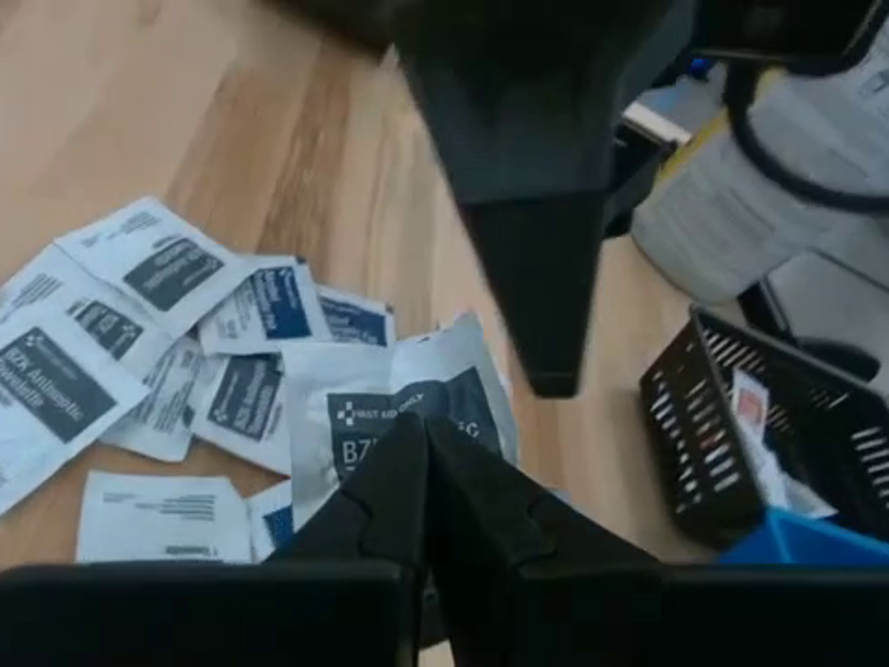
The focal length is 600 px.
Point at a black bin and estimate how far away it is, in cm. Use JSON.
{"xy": [836, 438], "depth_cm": 35.0}
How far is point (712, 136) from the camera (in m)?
0.391
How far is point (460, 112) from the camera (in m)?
0.116
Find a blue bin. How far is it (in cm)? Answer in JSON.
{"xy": [795, 540], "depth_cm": 23.6}
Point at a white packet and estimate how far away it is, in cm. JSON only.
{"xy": [152, 517], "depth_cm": 17.8}
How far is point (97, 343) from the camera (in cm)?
20.0
